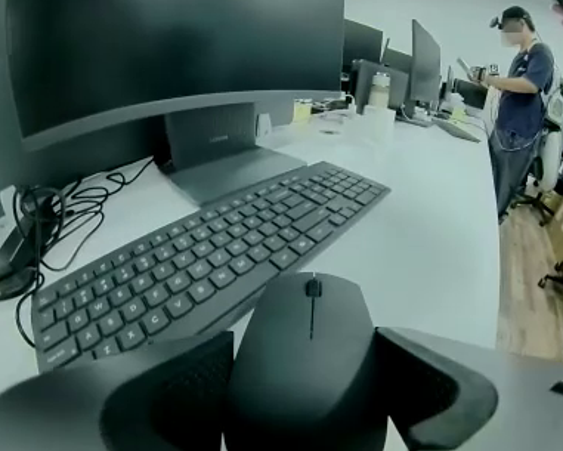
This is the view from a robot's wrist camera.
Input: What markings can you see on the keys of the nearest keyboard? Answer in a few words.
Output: White letters and symbols
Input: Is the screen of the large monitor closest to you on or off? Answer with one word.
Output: Off
Input: Distance between the keyboard at (x=210, y=250) and the black mouse at (x=302, y=382) please
Output: around 0.140 meters
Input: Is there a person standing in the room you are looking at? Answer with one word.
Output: Yes
